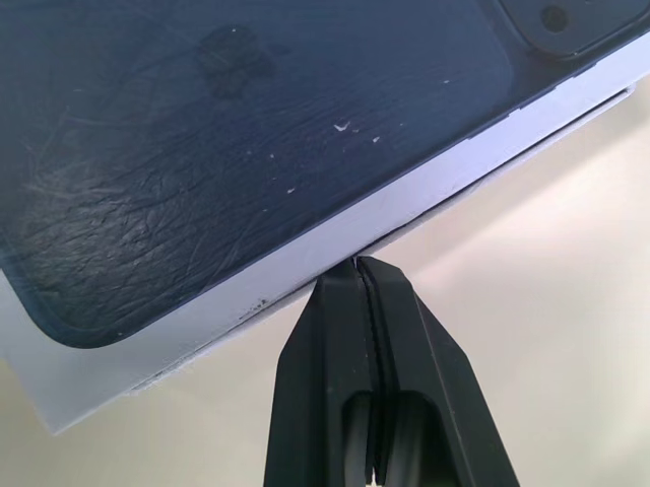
**Question:** distance camera the spot at pixel (502,269)
(A) 31.8 cm (B) 21.3 cm (C) 14.3 cm
**Answer:** C

**Question:** So how far away from us is the lid at (355,228) in this picture?
(A) 9.0 cm (B) 19.1 cm (C) 40.6 cm
**Answer:** A

**Question:** How far apart, point to point, are the spot at pixel (502,269) and the lid at (355,228)?
(A) 3.8 cm (B) 7.8 cm (C) 2.6 cm (D) 5.4 cm
**Answer:** B

**Question:** Does the spot at pixel (191,304) sit beyond the 15 cm mark from the camera?
(A) No (B) Yes
**Answer:** A

**Question:** the camera and the spot at pixel (289,103) more than 6 cm apart?
(A) Yes (B) No
**Answer:** A

**Question:** Camera distance of the spot at pixel (266,166)?
(A) 9.1 cm (B) 2.1 cm (C) 4.3 cm (D) 19.2 cm
**Answer:** A

**Question:** From where this photo was taken, how far away is the spot at pixel (493,18)?
(A) 10.2 cm (B) 5.1 cm (C) 7.2 cm
**Answer:** A

**Question:** Ranking the spot at pixel (377,365) and the spot at pixel (327,261) by distance from the camera, which comes out farther?
(A) the spot at pixel (327,261) (B) the spot at pixel (377,365)
**Answer:** A

